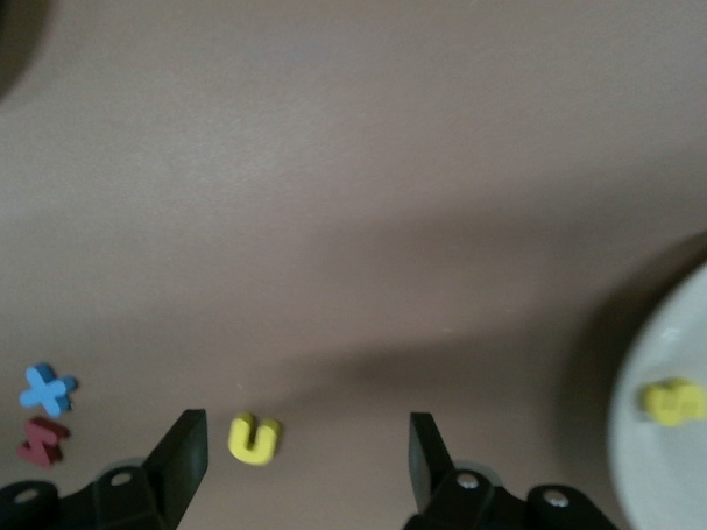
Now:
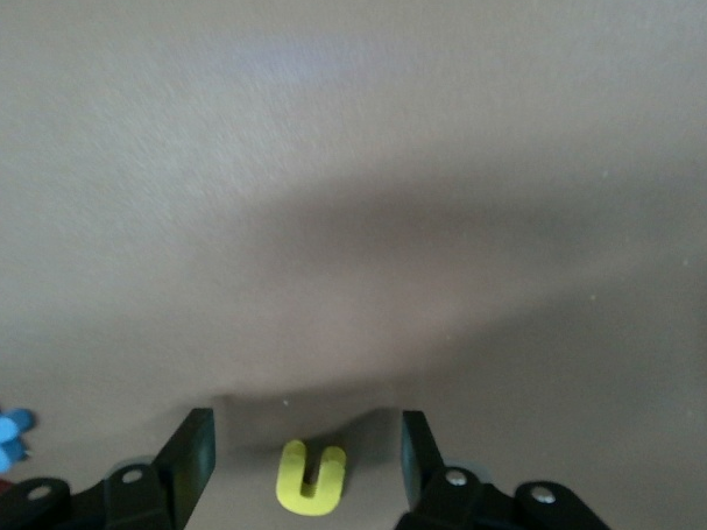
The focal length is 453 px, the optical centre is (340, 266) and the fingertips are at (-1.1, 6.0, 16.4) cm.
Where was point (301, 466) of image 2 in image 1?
[247, 429]
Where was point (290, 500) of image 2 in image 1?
[238, 451]
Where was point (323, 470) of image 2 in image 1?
[261, 432]
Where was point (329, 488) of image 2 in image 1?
[264, 445]
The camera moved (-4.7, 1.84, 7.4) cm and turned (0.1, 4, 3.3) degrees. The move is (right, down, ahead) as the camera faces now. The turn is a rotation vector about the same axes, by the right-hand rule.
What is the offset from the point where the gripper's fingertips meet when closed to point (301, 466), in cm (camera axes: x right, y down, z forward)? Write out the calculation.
Same point in image 1: (247, 429)
Lens distortion: small
With the camera's turn undone = (247, 429) rotated by (-0.1, -4, -3.3) degrees = (223, 439)
Parallax in x = 223 - 301 = -78 px
Pixels from centre = 223 - 340 = -117 px
Depth = (focal length * move right - pixels from centre * move ahead) / parallax = (453 * (-4.7) - (-117) * 7.4) / (-78) = (-2129.1 - (-865.8)) / (-78) = -1263.3 / (-78) = 16.2 cm
Right of the camera = (x - centre x) * depth / focal length = (301 - 340) * 16.2 / 453 = -1.4 cm
Down from the camera = (y - centre y) * depth / focal length = (466 - 266) * 16.2 / 453 = 7.2 cm
From the fingertips = (right, down, depth) - fingertips = (-1.4, 7.2, 16.2) - (-1.1, 6.0, 16.4) = (-0.3, 1.2, -0.2) cm
Between the fingers? maybe
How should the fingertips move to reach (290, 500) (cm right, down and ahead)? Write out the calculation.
Same point in image 1: (238, 451)
Lens distortion: small
With the camera's turn undone = (238, 451) rotated by (-0.1, -4, -3.3) degrees = (215, 462)
Parallax in x = 215 - 290 = -75 px
Pixels from centre = 215 - 340 = -125 px
Depth = (focal length * move right - pixels from centre * move ahead) / parallax = (453 * (-4.7) - (-125) * 7.4) / (-75) = (-2129.1 - (-925)) / (-75) = -1204.1 / (-75) = 16.1 cm
Right of the camera = (x - centre x) * depth / focal length = (290 - 340) * 16.1 / 453 = -1.8 cm
Down from the camera = (y - centre y) * depth / focal length = (500 - 266) * 16.1 / 453 = 8.3 cm
From the fingertips = (right, down, depth) - fingertips = (-1.8, 8.3, 16.1) - (-1.1, 6.0, 16.4) = (-0.7, 2.3, -0.3) cm
Between the fingers? no
